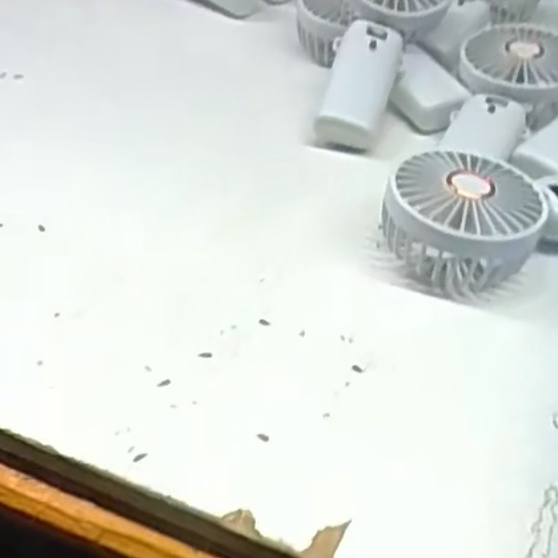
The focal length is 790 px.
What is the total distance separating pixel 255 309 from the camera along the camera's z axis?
42.9 cm

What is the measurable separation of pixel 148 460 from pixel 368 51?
1.145 feet

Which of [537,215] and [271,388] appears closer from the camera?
[271,388]

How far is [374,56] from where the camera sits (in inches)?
22.58

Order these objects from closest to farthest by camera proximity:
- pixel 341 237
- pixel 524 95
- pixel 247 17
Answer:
pixel 341 237
pixel 524 95
pixel 247 17

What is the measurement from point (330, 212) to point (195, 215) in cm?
16.0

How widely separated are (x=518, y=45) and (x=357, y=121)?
138mm

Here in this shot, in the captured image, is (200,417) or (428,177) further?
(428,177)

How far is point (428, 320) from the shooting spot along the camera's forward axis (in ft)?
1.400

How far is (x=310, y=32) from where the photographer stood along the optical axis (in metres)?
0.640

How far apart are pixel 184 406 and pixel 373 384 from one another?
0.095 meters

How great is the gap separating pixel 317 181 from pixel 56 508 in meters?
0.287

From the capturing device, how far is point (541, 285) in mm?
457

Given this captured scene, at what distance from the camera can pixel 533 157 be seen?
1.725ft

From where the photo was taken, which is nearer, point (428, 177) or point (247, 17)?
point (428, 177)

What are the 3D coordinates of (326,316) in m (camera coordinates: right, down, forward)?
(0.026, 0.020, 0.426)

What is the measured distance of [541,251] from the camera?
46.9cm

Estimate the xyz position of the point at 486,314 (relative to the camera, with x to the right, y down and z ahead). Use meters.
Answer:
(0.114, 0.020, 0.433)

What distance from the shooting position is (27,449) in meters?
0.369

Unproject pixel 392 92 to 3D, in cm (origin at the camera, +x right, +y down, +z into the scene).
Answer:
(8.3, -13.7, 58.0)

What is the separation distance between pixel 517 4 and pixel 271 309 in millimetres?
452

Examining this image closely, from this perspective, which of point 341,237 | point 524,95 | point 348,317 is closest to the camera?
point 348,317

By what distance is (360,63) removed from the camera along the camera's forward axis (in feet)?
1.873
